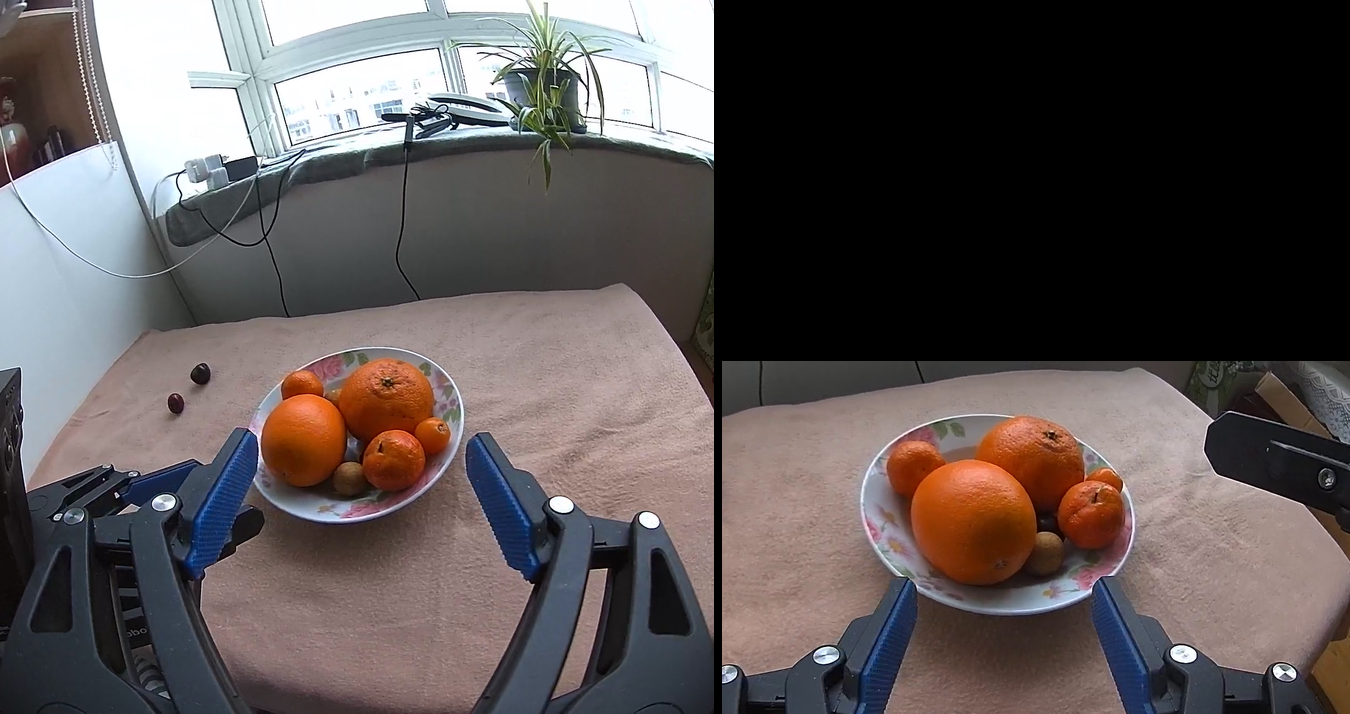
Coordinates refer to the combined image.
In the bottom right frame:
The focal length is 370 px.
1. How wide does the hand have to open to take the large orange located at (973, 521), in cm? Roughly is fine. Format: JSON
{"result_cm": 7}
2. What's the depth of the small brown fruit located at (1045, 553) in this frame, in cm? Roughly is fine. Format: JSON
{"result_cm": 20}
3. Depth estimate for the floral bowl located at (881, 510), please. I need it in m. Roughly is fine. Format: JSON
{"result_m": 0.22}
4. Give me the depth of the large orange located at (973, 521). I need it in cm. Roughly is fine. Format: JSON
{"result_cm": 17}
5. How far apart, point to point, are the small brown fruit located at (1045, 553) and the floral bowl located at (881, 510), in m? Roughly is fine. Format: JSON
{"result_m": 0.10}
